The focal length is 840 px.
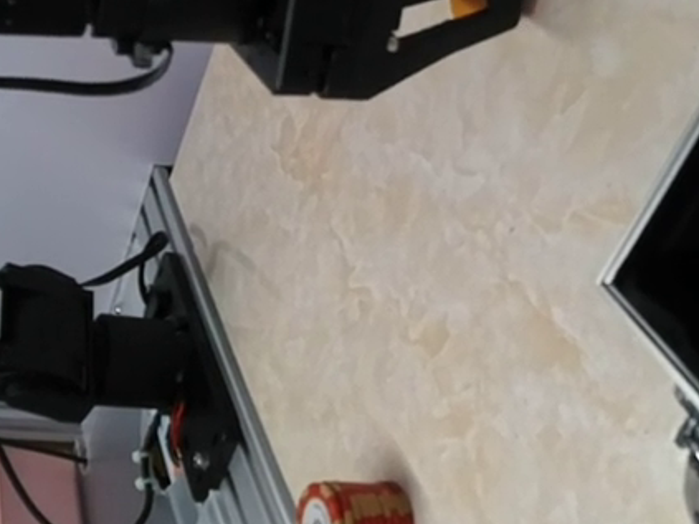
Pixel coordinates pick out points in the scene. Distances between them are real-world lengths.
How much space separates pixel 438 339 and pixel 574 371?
0.080 meters

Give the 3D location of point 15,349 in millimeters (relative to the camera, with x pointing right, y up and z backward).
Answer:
(-195, -52, -479)

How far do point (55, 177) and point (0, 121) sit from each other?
0.075 metres

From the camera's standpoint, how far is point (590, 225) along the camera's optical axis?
27.7cm

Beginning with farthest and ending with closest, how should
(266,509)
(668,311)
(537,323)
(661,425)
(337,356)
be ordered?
1. (266,509)
2. (337,356)
3. (537,323)
4. (661,425)
5. (668,311)

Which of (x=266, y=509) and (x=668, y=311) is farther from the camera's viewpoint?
(x=266, y=509)

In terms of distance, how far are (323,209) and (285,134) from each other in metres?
0.078

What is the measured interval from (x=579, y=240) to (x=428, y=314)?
0.090 metres

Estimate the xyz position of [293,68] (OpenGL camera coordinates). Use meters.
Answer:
(-0.018, 0.061, -0.262)

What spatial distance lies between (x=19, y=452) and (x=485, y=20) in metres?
0.712

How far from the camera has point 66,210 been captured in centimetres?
75.4

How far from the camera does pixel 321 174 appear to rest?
0.457 m

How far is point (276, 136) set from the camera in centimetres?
51.6

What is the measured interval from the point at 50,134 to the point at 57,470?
35.0cm

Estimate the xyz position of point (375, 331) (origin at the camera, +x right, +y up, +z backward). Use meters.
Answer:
(0.012, -0.032, -0.389)

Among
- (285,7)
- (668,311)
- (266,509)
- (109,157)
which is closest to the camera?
(668,311)

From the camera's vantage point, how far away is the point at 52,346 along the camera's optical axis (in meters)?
0.497

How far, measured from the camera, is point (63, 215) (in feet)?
2.479

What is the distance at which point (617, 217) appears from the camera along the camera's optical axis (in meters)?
0.267

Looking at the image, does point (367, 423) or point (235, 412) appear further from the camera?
point (235, 412)

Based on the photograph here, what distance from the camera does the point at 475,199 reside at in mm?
336

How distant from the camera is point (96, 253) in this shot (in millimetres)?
797

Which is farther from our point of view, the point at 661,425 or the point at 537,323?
the point at 537,323
